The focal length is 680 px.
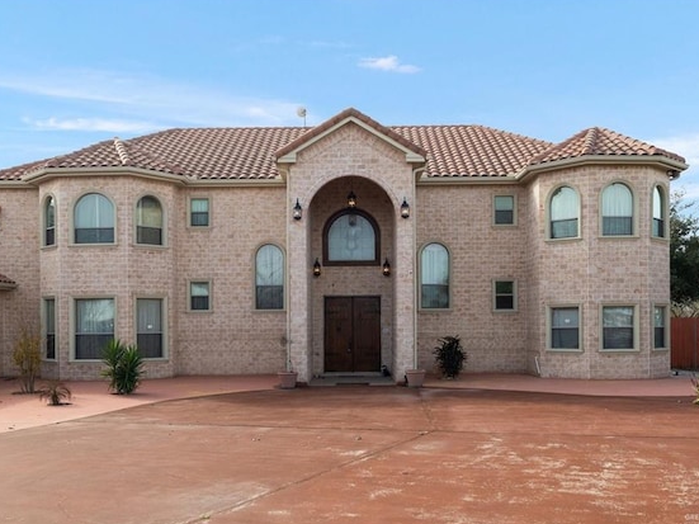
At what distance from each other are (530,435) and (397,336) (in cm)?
768

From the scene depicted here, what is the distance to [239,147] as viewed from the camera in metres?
24.5

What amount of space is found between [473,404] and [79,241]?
12552mm

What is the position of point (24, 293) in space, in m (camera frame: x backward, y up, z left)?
(-21.62, -1.00, 10.28)

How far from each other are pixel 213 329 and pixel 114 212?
15.3ft

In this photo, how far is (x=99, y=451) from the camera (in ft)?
33.6

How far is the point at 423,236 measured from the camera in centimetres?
2175

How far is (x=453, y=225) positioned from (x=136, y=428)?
12.5 metres

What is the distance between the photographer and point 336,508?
282 inches

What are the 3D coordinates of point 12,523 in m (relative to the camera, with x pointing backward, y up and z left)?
(-6.77, -2.59, 3.35)

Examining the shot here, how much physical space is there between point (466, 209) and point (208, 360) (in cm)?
948

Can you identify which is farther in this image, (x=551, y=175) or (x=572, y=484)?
(x=551, y=175)

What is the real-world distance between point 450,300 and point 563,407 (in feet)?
24.7

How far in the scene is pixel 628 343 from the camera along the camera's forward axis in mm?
19612

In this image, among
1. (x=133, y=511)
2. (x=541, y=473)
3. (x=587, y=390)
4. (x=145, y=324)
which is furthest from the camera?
(x=145, y=324)

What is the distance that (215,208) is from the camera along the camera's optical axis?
2177cm

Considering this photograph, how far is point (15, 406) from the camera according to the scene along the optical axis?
15426 millimetres

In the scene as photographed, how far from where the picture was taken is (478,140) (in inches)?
985

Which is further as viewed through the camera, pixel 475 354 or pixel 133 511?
pixel 475 354

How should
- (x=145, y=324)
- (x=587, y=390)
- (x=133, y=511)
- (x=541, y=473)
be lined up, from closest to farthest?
(x=133, y=511)
(x=541, y=473)
(x=587, y=390)
(x=145, y=324)

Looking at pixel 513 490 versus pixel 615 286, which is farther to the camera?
pixel 615 286

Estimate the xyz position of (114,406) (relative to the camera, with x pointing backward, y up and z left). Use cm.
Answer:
(-1526, -323, 525)

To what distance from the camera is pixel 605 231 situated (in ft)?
64.6
